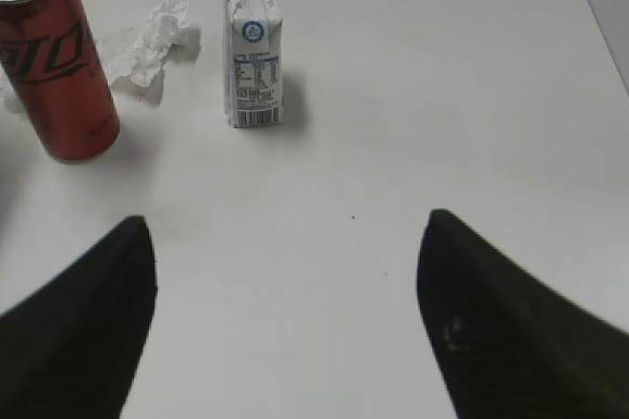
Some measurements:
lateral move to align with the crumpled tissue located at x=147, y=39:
left: 111 millimeters
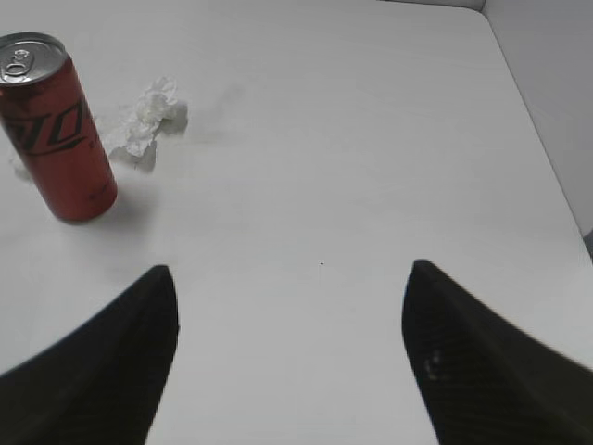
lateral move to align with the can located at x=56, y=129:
left: 149 millimeters
